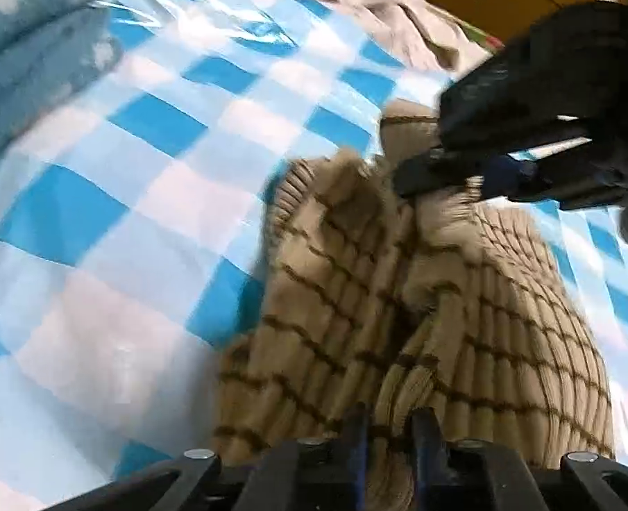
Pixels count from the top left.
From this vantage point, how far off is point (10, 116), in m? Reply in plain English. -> From where the picture was taken, point (10, 116) is about 0.223 metres away.
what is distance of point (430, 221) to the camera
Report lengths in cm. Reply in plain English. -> The distance from the camera to point (430, 221) is 20.2 centimetres.
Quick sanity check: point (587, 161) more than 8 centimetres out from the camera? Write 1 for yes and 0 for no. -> 1
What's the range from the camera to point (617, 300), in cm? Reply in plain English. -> Point (617, 300) lies at roughly 44.8 centimetres from the camera.
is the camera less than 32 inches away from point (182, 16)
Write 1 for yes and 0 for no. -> 1
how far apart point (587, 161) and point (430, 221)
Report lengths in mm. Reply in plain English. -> The straight-line distance between point (587, 161) and point (430, 221) is 72 millimetres.
